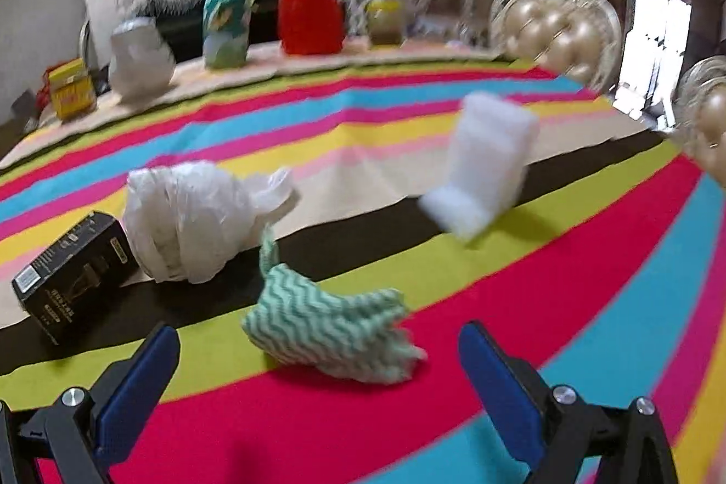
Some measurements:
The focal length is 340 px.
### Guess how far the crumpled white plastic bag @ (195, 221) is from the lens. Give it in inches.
~6.7 inches

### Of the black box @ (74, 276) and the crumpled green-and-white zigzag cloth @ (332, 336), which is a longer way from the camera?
The black box

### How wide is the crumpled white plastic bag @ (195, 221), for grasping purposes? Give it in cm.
~7.1 centimetres

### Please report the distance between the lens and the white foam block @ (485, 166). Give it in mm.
~208 millimetres

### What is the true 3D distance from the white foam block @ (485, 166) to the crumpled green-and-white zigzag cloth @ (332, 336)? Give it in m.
~0.157 metres

